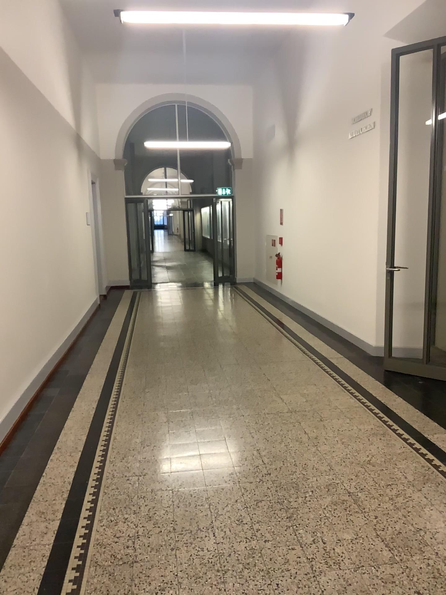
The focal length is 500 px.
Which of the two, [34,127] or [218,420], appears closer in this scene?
[218,420]

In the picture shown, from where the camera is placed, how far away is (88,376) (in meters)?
4.92

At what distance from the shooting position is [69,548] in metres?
2.40

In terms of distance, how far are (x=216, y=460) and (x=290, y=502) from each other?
648 mm

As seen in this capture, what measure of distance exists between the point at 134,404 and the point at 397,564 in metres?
2.52

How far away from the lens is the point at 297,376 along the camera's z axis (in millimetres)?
4859

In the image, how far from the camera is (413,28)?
4.63 meters

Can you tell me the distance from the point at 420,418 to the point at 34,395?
322cm

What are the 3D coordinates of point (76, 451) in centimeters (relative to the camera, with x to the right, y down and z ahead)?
(-100, 110, 340)

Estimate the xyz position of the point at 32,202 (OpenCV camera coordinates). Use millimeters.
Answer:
(-1765, -826, 4617)

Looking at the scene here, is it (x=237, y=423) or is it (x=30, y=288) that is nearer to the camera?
(x=237, y=423)

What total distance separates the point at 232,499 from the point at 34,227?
3164 mm

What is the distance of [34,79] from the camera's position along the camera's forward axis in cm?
478

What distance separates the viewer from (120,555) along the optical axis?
7.69 feet

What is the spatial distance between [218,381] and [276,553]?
2497mm

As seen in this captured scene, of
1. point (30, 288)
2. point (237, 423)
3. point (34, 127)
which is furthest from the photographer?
point (34, 127)

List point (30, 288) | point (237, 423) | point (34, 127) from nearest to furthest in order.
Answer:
point (237, 423) < point (30, 288) < point (34, 127)

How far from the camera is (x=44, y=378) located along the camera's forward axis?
15.6 feet

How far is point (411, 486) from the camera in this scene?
288 cm

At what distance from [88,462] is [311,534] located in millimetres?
1529

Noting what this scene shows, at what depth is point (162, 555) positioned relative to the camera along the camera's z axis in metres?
2.34

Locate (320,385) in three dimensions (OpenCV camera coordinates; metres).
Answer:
(0.91, 0.88, 4.58)

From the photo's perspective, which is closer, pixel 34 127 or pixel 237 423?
pixel 237 423
